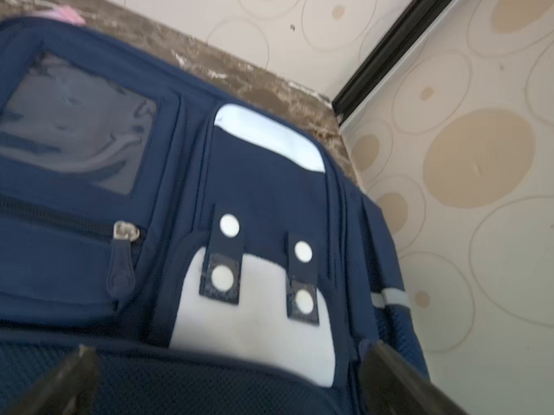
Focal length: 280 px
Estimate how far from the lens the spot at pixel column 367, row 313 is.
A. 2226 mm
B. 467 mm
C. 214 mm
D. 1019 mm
C
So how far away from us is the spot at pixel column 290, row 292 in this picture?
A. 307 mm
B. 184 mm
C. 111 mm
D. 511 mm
B
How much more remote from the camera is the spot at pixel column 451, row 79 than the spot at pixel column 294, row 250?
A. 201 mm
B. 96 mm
A
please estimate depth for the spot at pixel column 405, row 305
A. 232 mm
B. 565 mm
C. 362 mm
A
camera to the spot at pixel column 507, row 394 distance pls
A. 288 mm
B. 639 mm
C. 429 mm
A
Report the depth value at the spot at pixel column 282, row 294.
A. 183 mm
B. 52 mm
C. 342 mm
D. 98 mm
A
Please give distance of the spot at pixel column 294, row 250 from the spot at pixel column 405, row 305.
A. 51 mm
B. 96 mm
B
